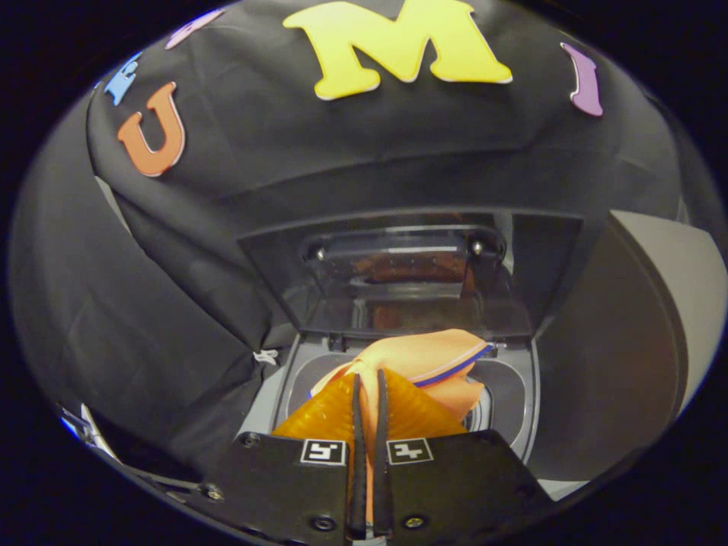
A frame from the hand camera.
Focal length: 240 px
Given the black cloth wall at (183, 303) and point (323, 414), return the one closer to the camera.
Point (323, 414) sits closer.
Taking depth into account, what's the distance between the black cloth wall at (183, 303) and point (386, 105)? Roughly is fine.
Estimated: 933 mm.
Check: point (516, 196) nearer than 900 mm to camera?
yes
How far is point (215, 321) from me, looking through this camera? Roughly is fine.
Roughly 845 mm.
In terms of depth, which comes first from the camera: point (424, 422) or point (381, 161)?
Point (424, 422), I think.
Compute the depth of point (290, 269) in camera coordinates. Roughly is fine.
Depth: 253 mm.
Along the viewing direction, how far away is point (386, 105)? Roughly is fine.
About 334 mm from the camera.
